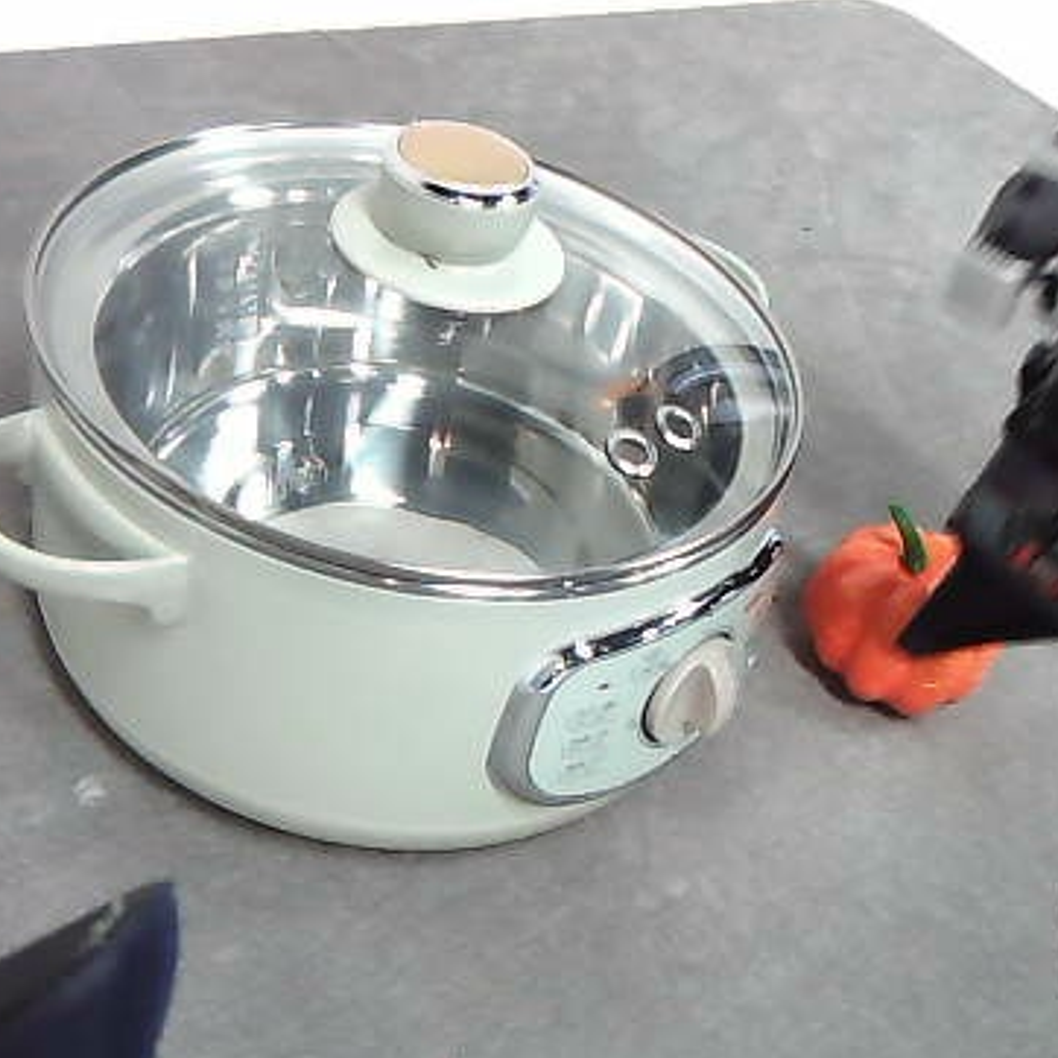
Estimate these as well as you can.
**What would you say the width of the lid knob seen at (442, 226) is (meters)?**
approx. 0.058 meters

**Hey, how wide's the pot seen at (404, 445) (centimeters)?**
approx. 22.8 centimeters

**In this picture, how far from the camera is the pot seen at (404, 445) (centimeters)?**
approx. 53.6 centimeters

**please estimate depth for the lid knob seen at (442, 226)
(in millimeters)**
approx. 371 millimeters

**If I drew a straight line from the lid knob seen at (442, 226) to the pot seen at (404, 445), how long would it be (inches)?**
approx. 6.8 inches

